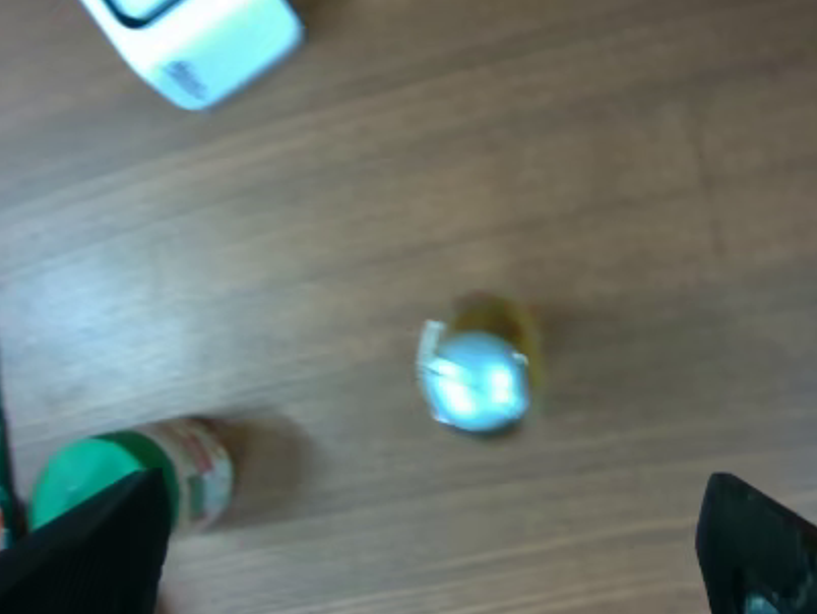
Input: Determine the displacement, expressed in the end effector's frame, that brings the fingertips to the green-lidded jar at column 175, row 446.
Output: 133 millimetres left, then 155 millimetres down, then 195 millimetres forward
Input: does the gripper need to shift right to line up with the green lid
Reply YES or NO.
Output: NO
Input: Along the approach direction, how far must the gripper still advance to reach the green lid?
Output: 169 millimetres
